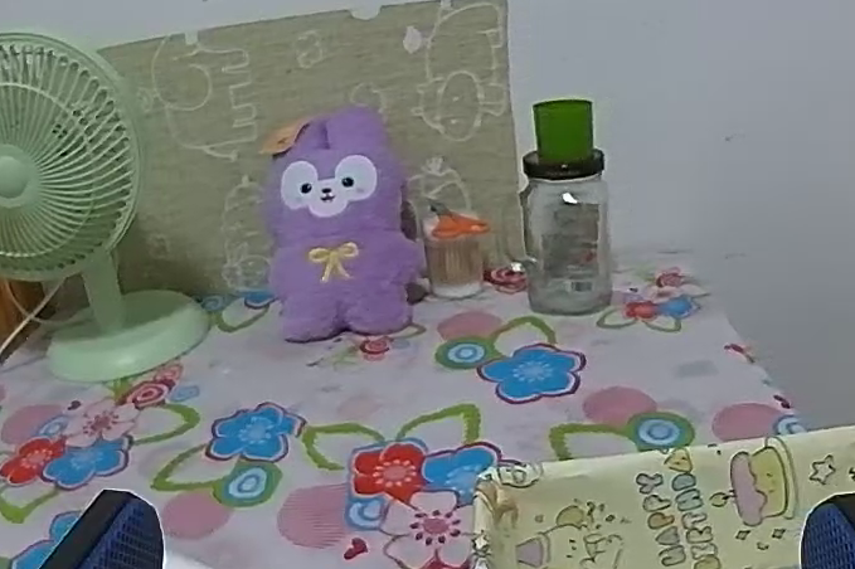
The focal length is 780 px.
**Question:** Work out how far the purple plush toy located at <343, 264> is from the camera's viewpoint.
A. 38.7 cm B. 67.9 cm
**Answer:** B

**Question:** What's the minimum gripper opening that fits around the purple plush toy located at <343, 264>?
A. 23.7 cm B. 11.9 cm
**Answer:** B

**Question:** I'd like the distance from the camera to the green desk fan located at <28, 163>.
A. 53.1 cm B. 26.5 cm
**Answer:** A

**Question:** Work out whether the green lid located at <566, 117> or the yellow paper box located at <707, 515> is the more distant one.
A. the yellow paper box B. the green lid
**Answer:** B

